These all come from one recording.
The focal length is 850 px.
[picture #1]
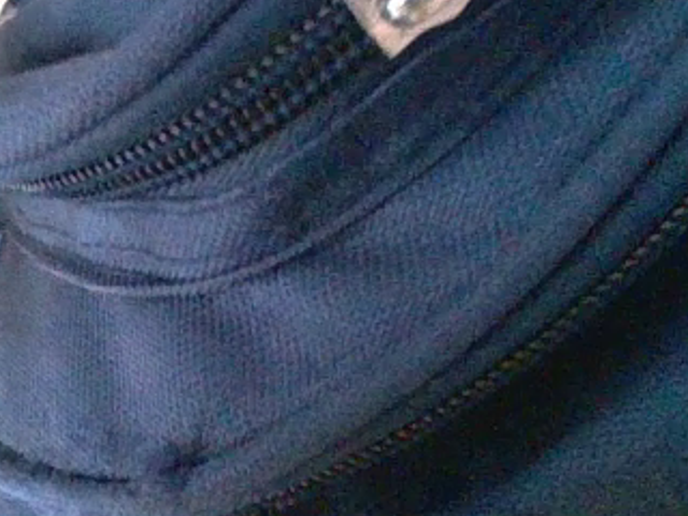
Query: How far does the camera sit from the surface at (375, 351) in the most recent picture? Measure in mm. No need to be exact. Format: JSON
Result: {"value_mm": 85}
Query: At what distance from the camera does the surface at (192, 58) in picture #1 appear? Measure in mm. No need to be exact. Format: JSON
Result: {"value_mm": 87}
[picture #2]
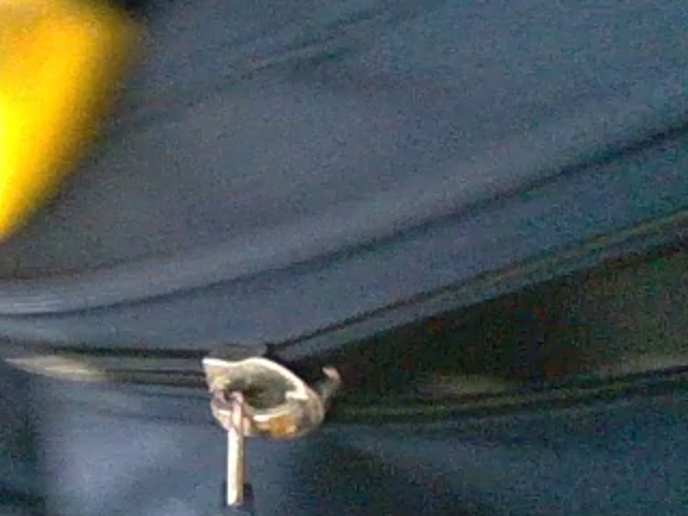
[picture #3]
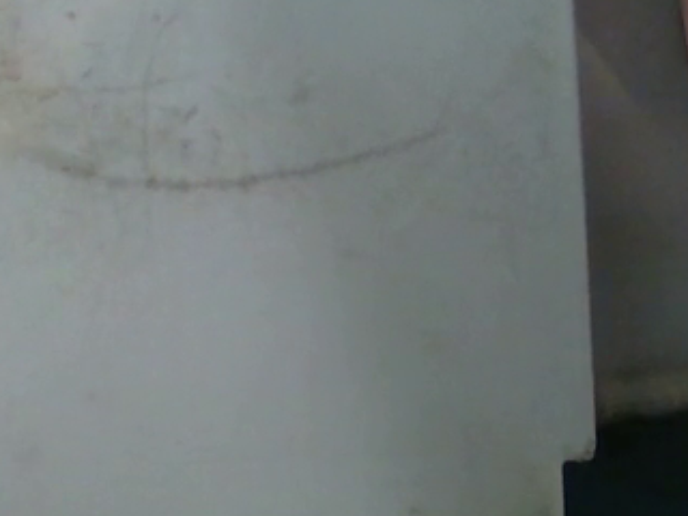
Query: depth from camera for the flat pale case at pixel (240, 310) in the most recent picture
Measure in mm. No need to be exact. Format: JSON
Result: {"value_mm": 72}
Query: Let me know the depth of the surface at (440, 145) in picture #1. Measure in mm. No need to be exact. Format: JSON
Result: {"value_mm": 85}
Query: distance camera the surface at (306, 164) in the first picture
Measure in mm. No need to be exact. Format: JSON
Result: {"value_mm": 85}
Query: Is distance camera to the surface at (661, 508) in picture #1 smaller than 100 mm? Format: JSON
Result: {"value": true}
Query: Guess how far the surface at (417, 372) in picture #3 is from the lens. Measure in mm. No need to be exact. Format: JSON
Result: {"value_mm": 73}
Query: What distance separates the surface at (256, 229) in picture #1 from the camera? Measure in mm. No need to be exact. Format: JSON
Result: {"value_mm": 88}
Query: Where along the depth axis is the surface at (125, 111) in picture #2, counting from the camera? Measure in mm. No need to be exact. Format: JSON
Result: {"value_mm": 133}
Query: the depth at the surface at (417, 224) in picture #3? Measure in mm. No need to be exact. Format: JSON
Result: {"value_mm": 75}
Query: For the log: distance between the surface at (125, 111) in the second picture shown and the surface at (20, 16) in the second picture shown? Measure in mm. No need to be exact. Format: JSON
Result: {"value_mm": 35}
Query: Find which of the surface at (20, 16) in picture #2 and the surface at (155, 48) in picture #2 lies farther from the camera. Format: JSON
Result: {"value": "surface at (155, 48) in picture #2"}
